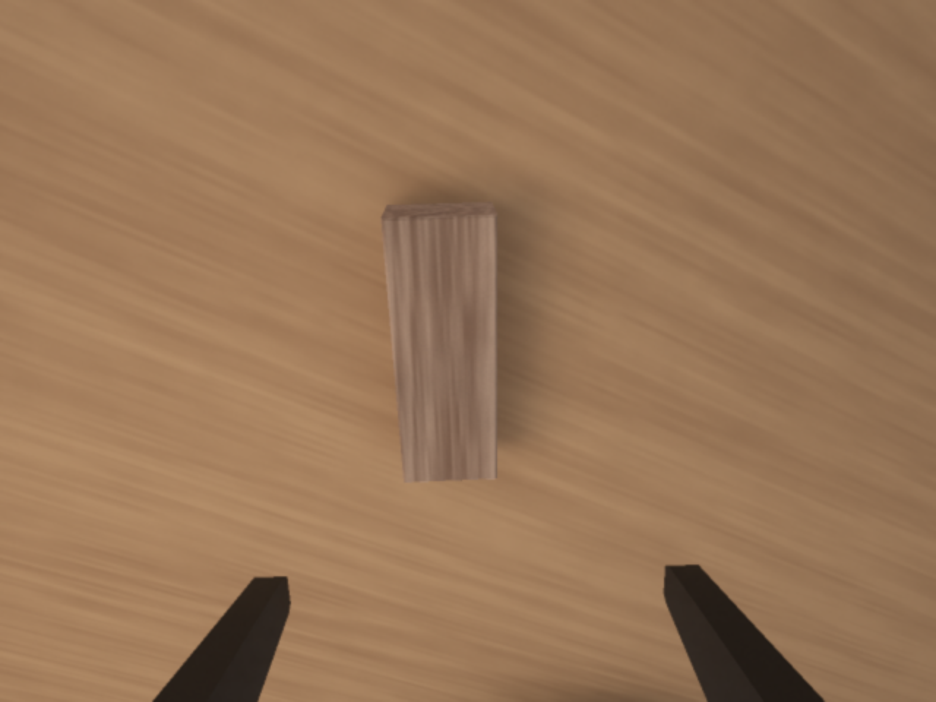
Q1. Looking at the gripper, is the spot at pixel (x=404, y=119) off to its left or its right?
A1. left

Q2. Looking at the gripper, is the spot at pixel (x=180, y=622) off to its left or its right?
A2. left

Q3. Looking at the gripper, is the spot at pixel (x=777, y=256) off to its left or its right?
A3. right

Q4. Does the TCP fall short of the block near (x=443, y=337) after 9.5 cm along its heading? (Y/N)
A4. N

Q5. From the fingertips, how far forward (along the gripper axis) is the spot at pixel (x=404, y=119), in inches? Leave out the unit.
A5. 2.8

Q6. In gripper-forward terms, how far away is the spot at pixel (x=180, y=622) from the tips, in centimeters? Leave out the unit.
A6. 10.7

